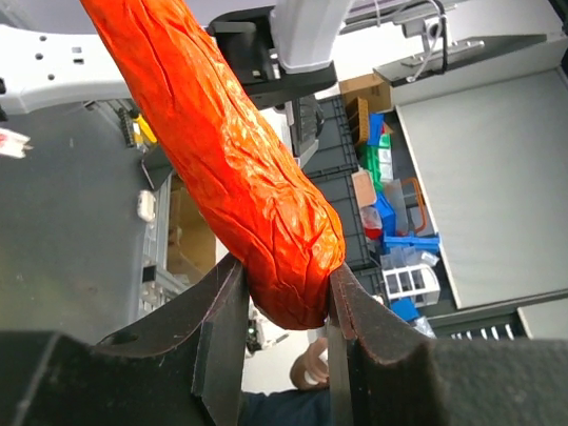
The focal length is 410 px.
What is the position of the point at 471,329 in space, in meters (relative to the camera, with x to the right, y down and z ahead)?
(1.024, 0.639, 2.194)

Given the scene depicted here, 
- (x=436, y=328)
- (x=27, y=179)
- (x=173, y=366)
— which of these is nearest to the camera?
(x=173, y=366)

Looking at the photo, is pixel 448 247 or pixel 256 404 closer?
pixel 256 404

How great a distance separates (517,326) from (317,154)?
1.508 meters

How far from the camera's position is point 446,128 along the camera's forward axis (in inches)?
111.26

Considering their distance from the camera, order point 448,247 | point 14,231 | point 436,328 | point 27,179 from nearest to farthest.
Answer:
point 14,231, point 27,179, point 436,328, point 448,247

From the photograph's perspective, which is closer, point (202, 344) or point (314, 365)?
point (202, 344)

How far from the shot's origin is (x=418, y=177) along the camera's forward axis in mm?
2708

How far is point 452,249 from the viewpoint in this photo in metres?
2.432

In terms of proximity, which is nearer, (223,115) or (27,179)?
(223,115)

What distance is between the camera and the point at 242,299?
0.122 metres

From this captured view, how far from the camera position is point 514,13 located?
9.201 feet

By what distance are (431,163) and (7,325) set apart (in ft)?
8.677

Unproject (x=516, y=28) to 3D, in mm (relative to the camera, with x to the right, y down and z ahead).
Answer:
(1604, -1270, 2742)

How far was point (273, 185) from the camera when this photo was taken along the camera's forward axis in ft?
0.393

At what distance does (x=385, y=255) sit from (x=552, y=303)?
942 millimetres

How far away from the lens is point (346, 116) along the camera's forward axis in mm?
2688

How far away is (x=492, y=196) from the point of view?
2515 mm

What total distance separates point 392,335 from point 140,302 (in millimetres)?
750

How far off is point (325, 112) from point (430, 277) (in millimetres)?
1270

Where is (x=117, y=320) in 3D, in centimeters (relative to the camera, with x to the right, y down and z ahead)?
(-27.2, 17.6, 68.4)

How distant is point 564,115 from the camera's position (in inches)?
103.50

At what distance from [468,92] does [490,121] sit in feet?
0.993
